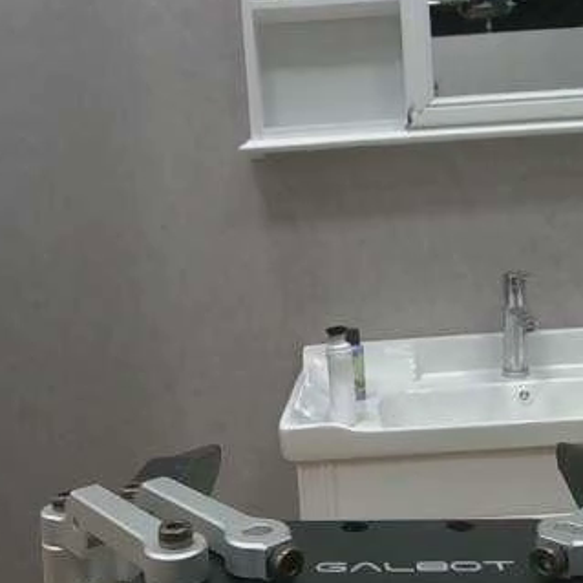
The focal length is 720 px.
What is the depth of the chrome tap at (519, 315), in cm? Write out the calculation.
Actual span ≈ 19.2 cm
Opposite edges: (519, 273), (519, 377)
Span in the image = 377 − 273 = 104 px
Depth = focal length × actual span ÷ span in the image = 720 × 19.2 ÷ 104 = 132.9 cm
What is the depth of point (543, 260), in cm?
136.7
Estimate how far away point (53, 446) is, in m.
1.398
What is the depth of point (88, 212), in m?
1.354
